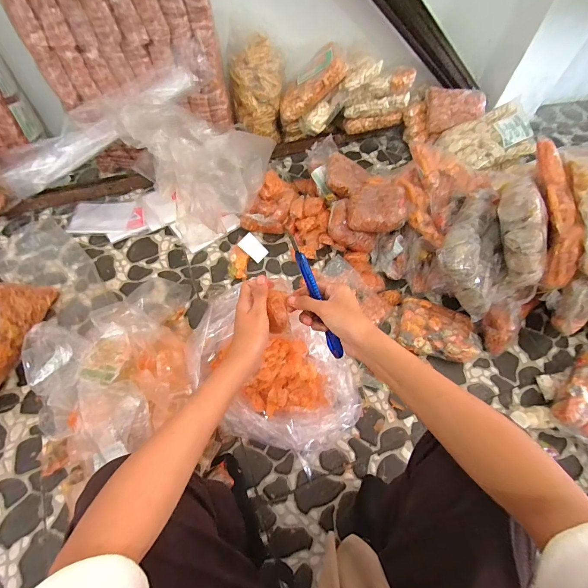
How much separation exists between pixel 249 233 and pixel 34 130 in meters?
0.702

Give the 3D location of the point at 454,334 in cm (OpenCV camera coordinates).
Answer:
(39.4, 10.2, 76.9)

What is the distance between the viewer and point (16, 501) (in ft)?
1.972

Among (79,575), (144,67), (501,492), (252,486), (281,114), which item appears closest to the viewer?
(79,575)

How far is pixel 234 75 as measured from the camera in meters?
0.984

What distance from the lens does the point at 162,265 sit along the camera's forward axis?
90.6 cm

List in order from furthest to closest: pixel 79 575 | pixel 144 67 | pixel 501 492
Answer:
1. pixel 144 67
2. pixel 501 492
3. pixel 79 575

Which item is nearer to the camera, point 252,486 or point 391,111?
point 252,486

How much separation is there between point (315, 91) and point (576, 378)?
1.021 m

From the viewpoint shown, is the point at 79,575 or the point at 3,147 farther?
the point at 3,147

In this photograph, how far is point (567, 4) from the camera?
3.056 feet

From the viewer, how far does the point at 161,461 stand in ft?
0.890

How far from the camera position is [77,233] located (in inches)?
36.54

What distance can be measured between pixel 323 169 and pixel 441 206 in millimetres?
365

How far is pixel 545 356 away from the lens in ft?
2.544

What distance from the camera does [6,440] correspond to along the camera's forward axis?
26.11 inches

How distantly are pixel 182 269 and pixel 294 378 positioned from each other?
18.44 inches

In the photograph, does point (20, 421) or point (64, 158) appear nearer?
point (20, 421)

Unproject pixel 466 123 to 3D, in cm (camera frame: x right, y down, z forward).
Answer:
(57.5, -56.2, 109.7)

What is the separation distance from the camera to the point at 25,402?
695 millimetres

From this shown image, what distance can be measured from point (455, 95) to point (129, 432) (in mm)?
1324

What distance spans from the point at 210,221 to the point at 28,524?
28.39 inches

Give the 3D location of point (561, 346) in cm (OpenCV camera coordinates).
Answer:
(71.2, 14.2, 83.2)
